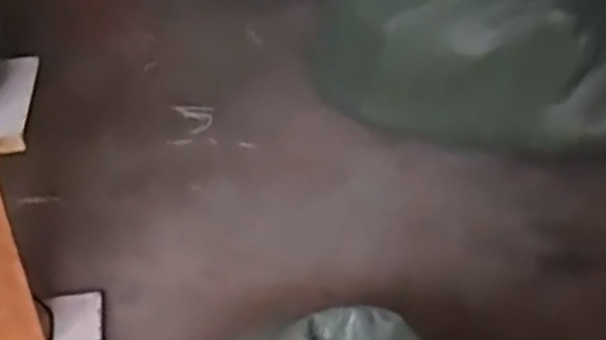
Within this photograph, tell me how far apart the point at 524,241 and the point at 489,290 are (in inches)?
4.55

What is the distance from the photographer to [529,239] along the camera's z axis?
4.560 feet

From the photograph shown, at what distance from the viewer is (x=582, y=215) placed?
141.0 cm

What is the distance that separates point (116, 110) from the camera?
1794 millimetres

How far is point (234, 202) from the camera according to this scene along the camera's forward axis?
4.685ft

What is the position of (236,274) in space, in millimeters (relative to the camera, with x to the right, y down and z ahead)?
(-112, 181, 1312)

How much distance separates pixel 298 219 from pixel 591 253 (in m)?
0.542

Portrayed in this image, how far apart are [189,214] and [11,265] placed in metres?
0.421

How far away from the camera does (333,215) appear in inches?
55.77

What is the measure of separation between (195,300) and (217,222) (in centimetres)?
17.1

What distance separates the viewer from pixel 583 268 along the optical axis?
1.337 meters

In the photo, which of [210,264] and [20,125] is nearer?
[20,125]

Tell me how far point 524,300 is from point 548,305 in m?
0.045

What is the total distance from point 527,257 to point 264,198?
49.8 cm

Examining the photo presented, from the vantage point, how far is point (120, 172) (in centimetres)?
160.8

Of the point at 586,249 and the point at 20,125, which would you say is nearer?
the point at 20,125

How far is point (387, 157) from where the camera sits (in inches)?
62.89

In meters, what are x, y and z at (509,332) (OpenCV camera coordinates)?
(0.379, 0.299, 1.358)

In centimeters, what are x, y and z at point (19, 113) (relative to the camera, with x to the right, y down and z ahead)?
(-30.1, -5.9, 84.3)

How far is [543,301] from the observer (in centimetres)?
134.5
